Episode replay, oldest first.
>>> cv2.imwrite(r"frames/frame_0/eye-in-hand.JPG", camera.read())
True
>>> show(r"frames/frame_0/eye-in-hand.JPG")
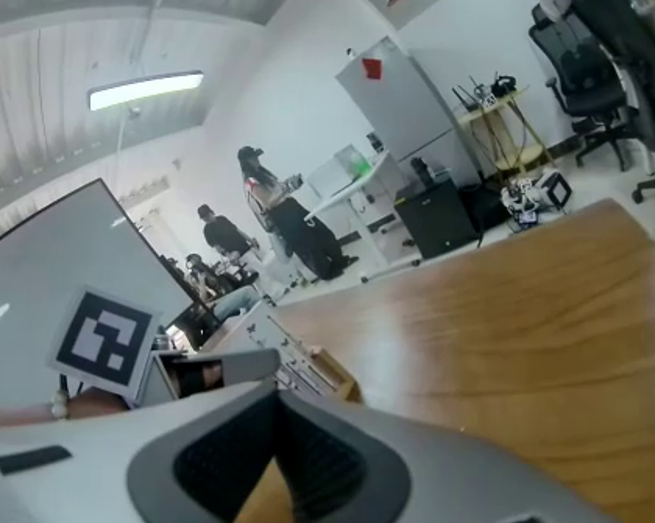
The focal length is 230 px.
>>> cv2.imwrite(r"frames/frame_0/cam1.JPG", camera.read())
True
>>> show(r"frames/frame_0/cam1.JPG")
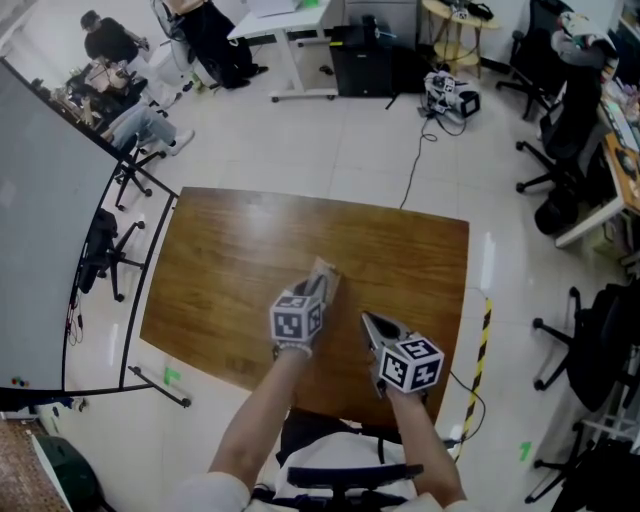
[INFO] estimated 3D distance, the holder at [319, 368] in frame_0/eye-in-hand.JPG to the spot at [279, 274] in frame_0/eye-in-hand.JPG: 2.93 metres
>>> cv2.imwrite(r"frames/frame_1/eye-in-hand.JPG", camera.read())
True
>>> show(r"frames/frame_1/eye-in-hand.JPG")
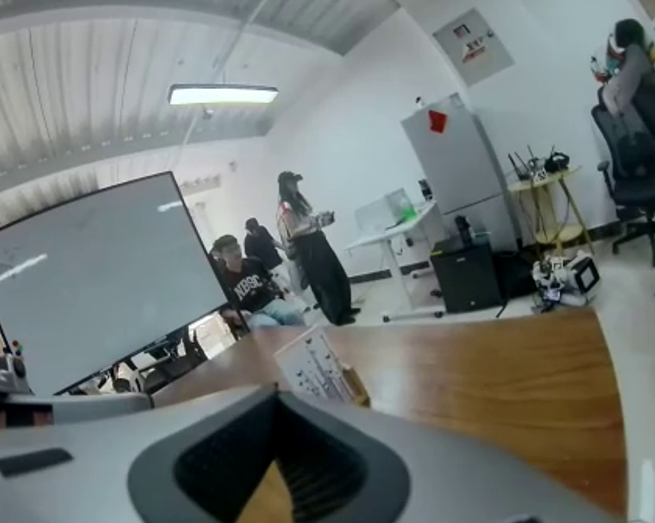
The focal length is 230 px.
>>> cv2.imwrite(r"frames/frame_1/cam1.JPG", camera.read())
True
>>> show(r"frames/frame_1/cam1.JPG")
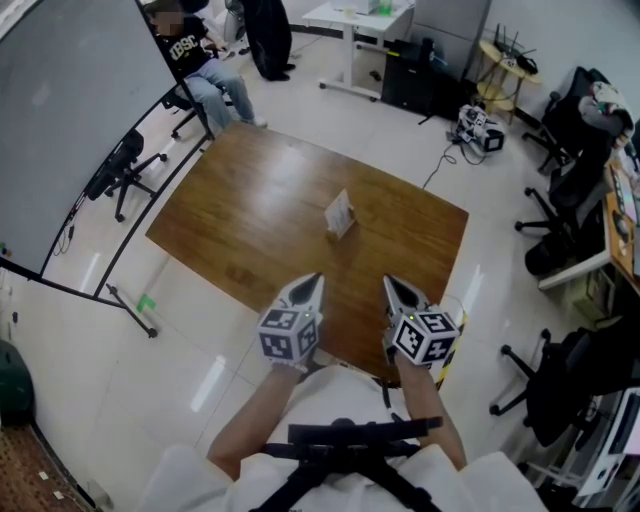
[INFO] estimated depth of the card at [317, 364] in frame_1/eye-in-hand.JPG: 0.34 metres
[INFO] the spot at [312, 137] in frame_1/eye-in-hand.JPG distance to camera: 3.11 metres
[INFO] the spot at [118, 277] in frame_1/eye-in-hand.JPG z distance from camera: 0.90 metres
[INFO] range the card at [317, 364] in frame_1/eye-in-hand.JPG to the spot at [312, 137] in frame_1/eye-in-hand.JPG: 3.37 metres
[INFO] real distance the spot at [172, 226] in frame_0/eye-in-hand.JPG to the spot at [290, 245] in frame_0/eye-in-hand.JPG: 2.93 metres
